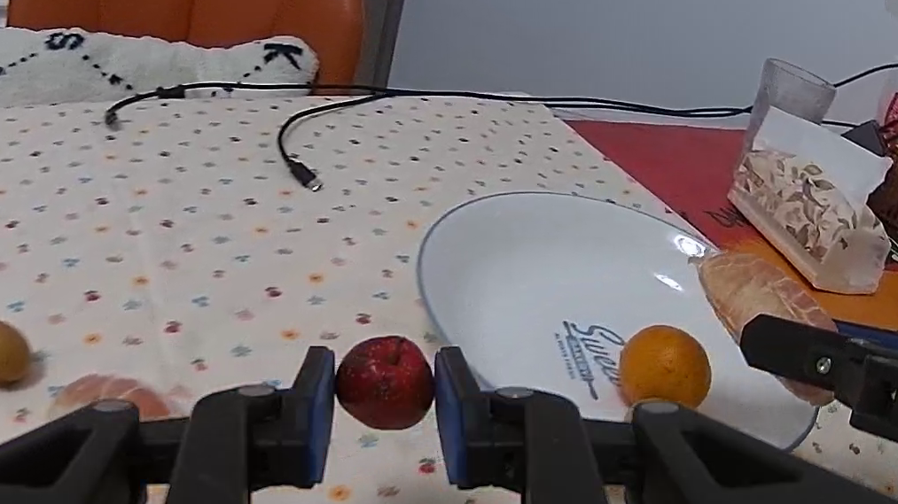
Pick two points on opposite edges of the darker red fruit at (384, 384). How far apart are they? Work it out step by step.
Physical size: about 2.1 cm
Opposite edges: (384, 336), (384, 429)
Size in pixels = 429 - 336 = 93 px
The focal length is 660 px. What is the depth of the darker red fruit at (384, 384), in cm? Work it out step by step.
Distance = focal length * physical size / size in pixels = 660 * 2.1 / 93 = 14.9 cm
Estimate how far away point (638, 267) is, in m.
0.365
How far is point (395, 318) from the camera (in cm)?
31.6
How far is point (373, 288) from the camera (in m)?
0.334
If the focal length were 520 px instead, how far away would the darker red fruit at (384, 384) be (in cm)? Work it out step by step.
Distance = focal length * physical size / size in pixels = 520 * 2.1 / 93 = 11.7 cm
